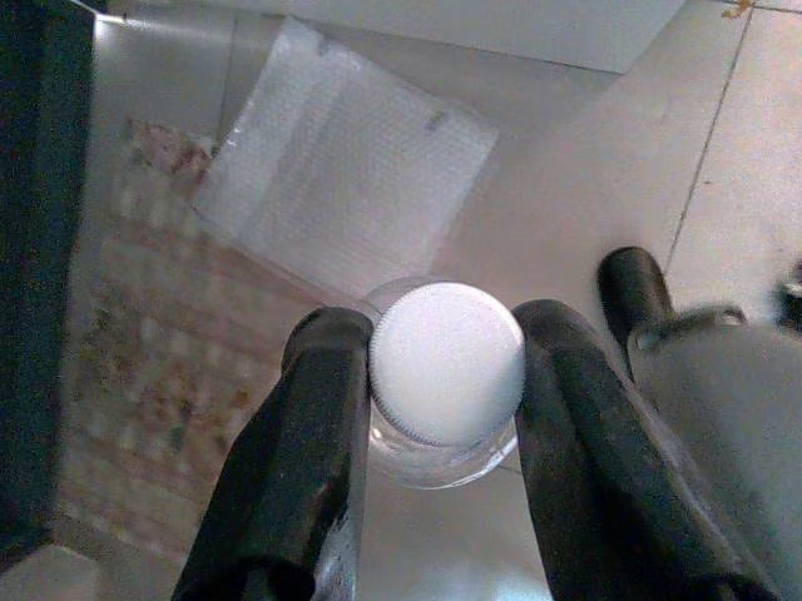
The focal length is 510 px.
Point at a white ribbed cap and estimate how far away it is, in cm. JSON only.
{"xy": [446, 344], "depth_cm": 8.6}
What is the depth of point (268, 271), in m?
0.685
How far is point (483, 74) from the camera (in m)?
0.598
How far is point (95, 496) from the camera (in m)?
0.813
